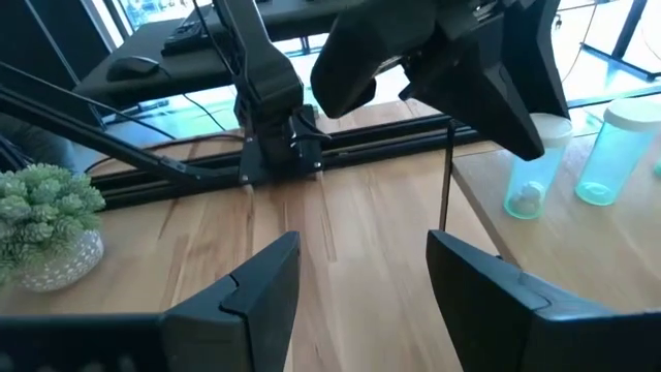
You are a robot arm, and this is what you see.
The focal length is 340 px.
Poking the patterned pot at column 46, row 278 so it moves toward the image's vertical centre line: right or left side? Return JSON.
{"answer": "left"}
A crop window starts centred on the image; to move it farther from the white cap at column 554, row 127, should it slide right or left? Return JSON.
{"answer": "left"}
